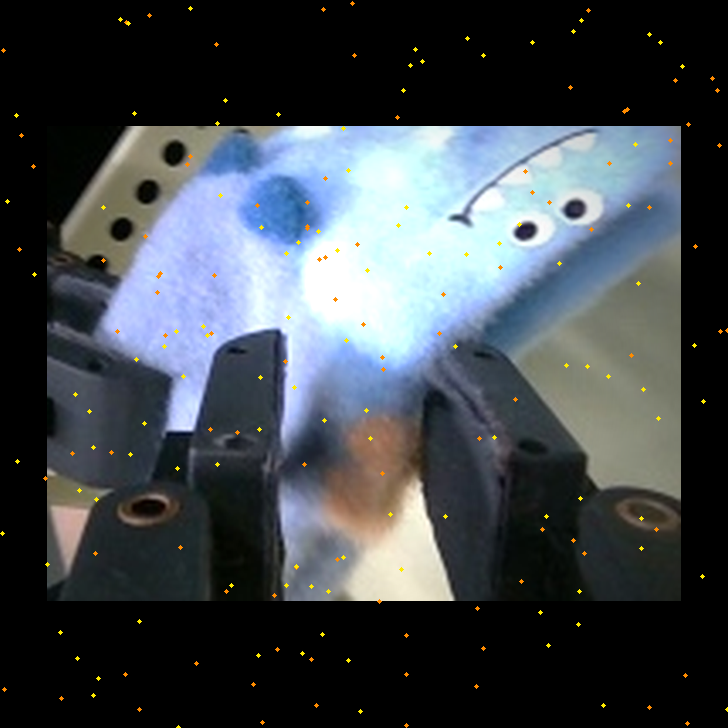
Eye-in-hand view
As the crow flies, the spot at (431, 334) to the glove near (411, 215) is 21 millimeters.
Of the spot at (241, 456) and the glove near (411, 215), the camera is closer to the spot at (241, 456).
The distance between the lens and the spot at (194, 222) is 131 millimeters.
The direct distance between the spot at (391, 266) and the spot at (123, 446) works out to 54 millimeters.
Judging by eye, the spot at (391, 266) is 118 millimeters from the camera.
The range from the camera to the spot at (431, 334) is 115 millimeters.
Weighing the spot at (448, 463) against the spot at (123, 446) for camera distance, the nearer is the spot at (448, 463).
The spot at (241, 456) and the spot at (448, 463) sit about 26 millimeters from each other.
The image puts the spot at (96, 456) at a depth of 123 millimeters.
